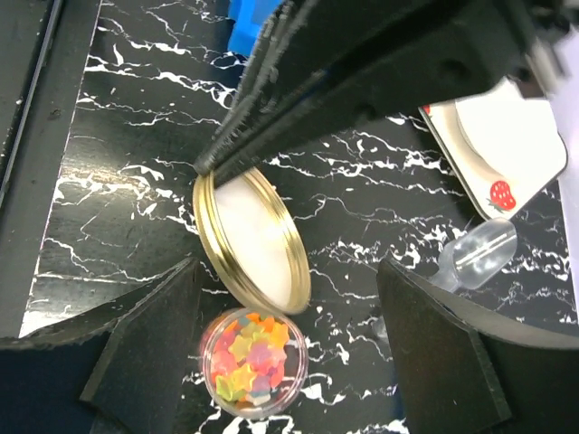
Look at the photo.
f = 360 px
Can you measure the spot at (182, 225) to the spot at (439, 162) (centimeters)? 35.4 centimeters
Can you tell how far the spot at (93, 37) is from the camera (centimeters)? 34.0 centimeters
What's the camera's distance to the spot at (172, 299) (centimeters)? 11.2 centimeters
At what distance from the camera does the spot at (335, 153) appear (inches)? 16.6 inches
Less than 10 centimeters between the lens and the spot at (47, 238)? no
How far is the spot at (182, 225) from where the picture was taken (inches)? 13.2 inches
